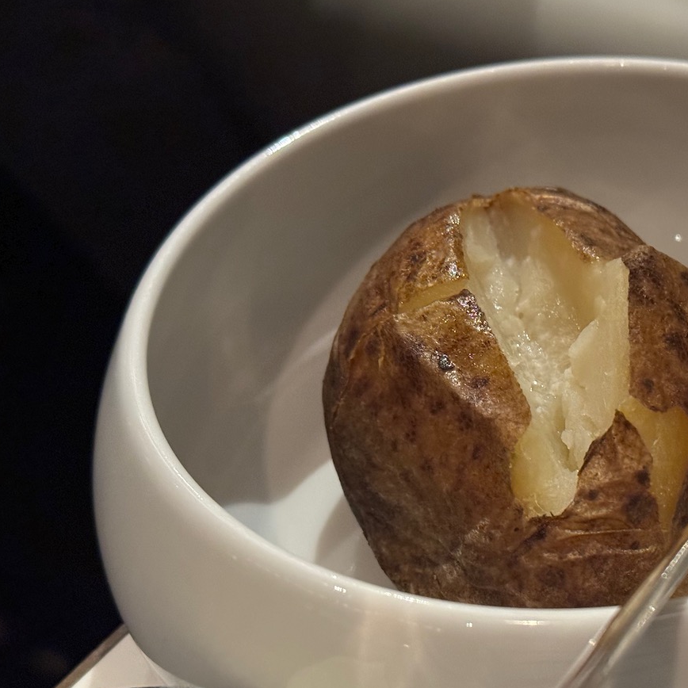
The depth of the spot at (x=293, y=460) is 0.370 metres.
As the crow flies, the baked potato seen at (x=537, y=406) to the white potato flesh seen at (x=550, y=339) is 0.017 metres.
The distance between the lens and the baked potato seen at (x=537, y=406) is 0.308 metres.
